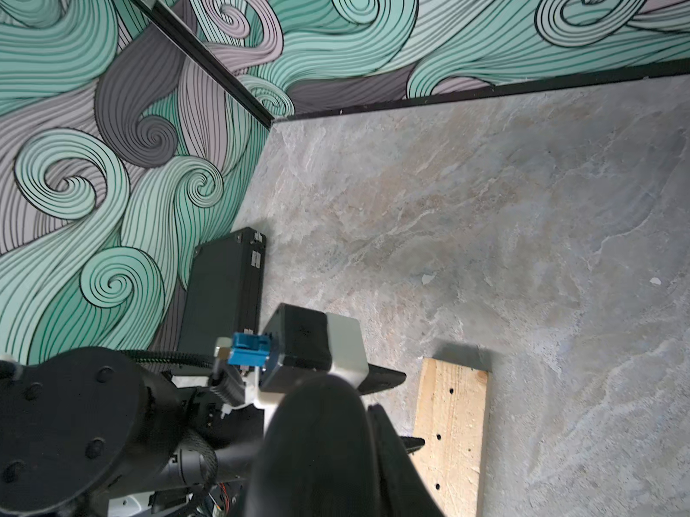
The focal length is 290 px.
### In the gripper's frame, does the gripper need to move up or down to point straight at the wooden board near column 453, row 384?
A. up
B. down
B.

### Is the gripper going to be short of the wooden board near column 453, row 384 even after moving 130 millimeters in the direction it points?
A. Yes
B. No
A.

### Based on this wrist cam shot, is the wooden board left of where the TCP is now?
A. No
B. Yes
A.

